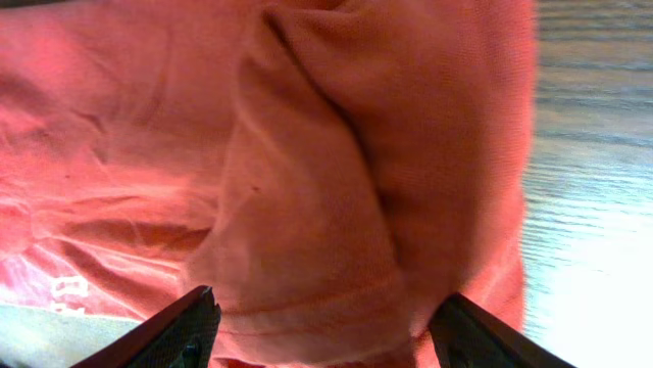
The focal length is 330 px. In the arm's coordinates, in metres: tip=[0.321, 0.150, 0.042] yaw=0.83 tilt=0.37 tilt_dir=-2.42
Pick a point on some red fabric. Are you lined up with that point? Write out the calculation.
Red fabric: pixel (263, 149)
Spot straight below the gripper: (324, 302)
Error right in the image: about -0.030 m
Error up in the image: about 0.037 m
Image right, in the arm's axes = (cos(yaw), sin(yaw)) = (cos(0.83), sin(0.83)) = (0.675, 0.738)
Image up, in the arm's axes = (-sin(yaw), cos(yaw)) = (-0.738, 0.675)
Move = error right * image right + error up * image up = -0.030 * (0.675, 0.738) + 0.037 * (-0.738, 0.675) = (-0.048, 0.003) m
Target = tip + move = (0.321, 0.150) + (-0.048, 0.003) = (0.273, 0.153) m
Length of the move = sqrt((-0.048)^2 + 0.003^2) = 0.048 m
Lined up (within 0.02 m)? 0.048 >= 0.02, so no
